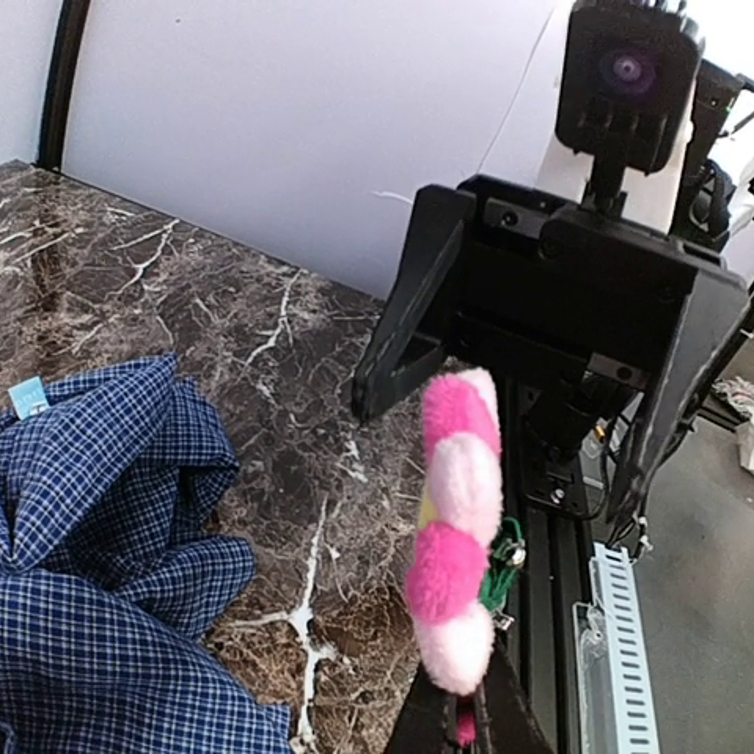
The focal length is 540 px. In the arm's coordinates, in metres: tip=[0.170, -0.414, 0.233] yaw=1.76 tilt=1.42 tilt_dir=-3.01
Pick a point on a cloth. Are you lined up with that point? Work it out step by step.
Cloth: at (62, 660)
Where the gripper would land if lowered vertically: below the picture
Offset right in the picture ≈ -0.109 m
Offset up in the picture ≈ 0.019 m
Picture right, in the arm's axes = (cos(yaw), sin(yaw)) = (cos(1.76), sin(1.76)) = (-0.188, 0.982)
Picture up, in the arm's axes = (-sin(yaw), cos(yaw)) = (-0.982, -0.188)
Move = offset right × picture right + offset up × picture up = -0.109 × (-0.188, 0.982) + 0.019 × (-0.982, -0.188) = (0.002, -0.111) m
Goal = tip + move = (0.170, -0.414) + (0.002, -0.111) = (0.172, -0.525) m
Length of the move = √(0.002² + (-0.111)²) = 0.111 m
Lined up (within 0.02 m)? 0.111 ≥ 0.02, so no
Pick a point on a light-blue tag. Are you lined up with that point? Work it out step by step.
Light-blue tag: at (30, 401)
Where the gripper would land if lowered vertically: below the picture
Offset right in the picture ≈ -0.189 m
Offset up in the picture ≈ 0.134 m
Picture right, in the arm's axes = (cos(yaw), sin(yaw)) = (cos(1.76), sin(1.76)) = (-0.188, 0.982)
Picture up, in the arm's axes = (-sin(yaw), cos(yaw)) = (-0.982, -0.188)
Move = offset right × picture right + offset up × picture up = -0.189 × (-0.188, 0.982) + 0.134 × (-0.982, -0.188) = (-0.096, -0.211) m
Goal = tip + move = (0.170, -0.414) + (-0.096, -0.211) = (0.074, -0.625) m
Length of the move = √((-0.096)² + (-0.211)²) = 0.232 m
Lined up (within 0.02 m)? 0.232 ≥ 0.02, so no
